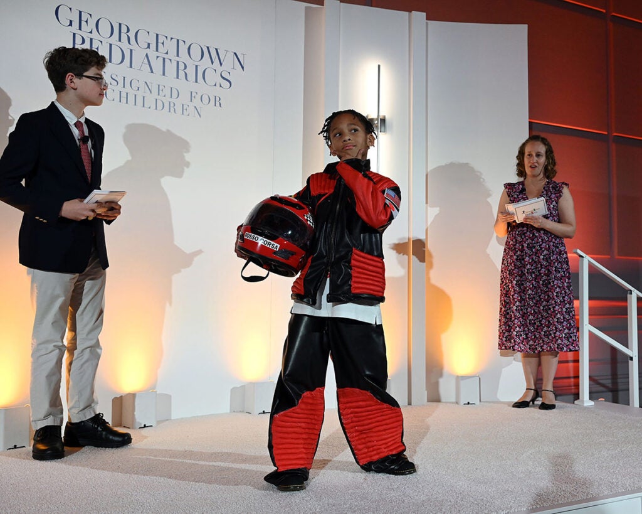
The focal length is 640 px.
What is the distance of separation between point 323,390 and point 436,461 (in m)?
0.60

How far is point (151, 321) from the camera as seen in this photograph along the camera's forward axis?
3309 mm

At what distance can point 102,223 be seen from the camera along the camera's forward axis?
2.69m

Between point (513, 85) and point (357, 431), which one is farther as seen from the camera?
point (513, 85)

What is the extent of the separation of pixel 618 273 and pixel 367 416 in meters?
3.59

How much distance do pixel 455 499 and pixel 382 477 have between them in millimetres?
309

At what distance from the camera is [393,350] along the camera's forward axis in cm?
381

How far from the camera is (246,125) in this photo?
3.64 meters

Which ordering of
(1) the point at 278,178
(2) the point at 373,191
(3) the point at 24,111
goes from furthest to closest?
(1) the point at 278,178 > (3) the point at 24,111 > (2) the point at 373,191

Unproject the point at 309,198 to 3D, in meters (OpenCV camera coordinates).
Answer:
(-0.04, -0.22, 2.35)

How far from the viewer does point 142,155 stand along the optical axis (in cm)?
331

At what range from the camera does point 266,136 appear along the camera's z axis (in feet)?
12.1

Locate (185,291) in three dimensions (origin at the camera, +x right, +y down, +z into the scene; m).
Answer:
(-0.72, 0.18, 3.43)

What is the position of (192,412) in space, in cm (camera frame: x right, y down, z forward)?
(-69, 83, 342)

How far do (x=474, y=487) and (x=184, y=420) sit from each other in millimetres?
1690

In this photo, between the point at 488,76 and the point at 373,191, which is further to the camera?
the point at 488,76

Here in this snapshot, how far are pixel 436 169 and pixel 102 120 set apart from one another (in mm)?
2042

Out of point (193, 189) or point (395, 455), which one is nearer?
point (395, 455)

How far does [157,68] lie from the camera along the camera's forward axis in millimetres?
3398

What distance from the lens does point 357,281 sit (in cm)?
217

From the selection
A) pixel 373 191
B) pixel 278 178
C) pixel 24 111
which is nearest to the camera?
pixel 373 191

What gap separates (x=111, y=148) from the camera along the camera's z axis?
127 inches

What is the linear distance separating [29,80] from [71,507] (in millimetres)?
1993
